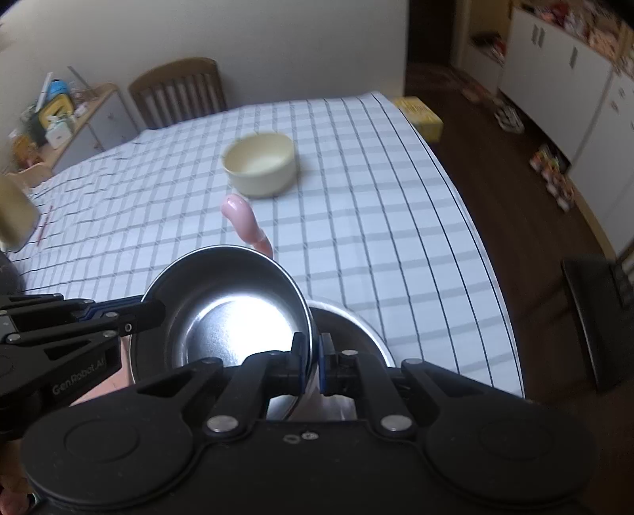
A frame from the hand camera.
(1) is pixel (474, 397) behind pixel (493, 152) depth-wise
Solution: no
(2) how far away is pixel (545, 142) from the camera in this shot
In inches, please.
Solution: approx. 59.1 inches
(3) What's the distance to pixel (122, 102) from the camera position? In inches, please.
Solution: approx. 39.0 inches
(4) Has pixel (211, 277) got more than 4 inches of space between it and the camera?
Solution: yes
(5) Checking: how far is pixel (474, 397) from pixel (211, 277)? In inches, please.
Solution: approx. 6.2 inches
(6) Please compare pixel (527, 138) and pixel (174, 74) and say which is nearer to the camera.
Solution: pixel (174, 74)
